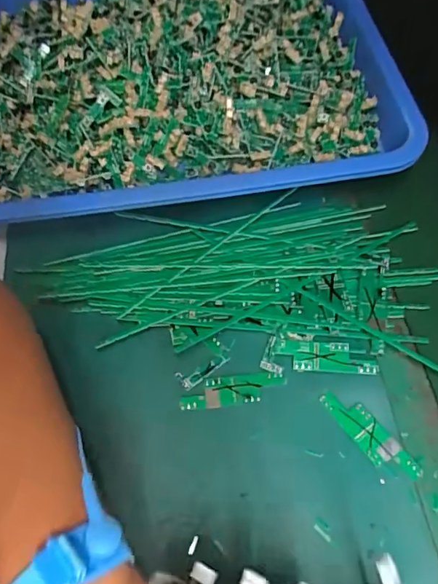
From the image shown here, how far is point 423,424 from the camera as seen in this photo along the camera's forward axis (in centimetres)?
37.1

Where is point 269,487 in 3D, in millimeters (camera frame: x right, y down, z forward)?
(35, 135, 338)

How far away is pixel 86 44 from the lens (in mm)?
458

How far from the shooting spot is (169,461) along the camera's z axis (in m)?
0.34

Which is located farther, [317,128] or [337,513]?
[317,128]

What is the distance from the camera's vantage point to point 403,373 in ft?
1.28

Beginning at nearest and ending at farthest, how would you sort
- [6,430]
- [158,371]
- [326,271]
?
[6,430] < [158,371] < [326,271]

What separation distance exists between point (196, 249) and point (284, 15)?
301 millimetres

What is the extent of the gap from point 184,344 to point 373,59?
374mm

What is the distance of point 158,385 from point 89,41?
326 mm

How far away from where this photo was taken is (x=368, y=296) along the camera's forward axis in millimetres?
421

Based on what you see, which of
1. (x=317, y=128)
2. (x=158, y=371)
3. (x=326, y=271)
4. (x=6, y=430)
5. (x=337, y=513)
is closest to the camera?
(x=6, y=430)

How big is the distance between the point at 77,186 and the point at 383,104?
0.32m

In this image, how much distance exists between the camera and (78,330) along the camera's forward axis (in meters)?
0.39

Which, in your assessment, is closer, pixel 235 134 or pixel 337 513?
pixel 337 513

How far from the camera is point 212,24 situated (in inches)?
19.86

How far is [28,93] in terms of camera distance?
0.45 metres

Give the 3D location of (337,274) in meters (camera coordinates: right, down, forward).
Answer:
(0.101, -0.015, 0.426)

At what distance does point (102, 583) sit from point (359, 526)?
0.19 meters

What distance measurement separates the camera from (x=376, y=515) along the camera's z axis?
1.092 feet

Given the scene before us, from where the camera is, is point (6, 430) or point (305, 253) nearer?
point (6, 430)

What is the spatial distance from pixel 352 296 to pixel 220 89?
0.730 ft

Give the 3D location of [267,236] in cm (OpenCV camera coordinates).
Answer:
(4.4, -5.0, 45.3)
